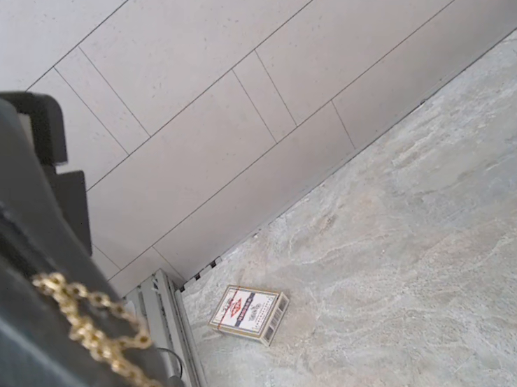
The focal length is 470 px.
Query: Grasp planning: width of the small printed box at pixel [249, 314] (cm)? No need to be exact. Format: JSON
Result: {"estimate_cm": 6}
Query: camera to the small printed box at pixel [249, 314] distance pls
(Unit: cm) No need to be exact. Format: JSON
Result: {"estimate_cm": 57}
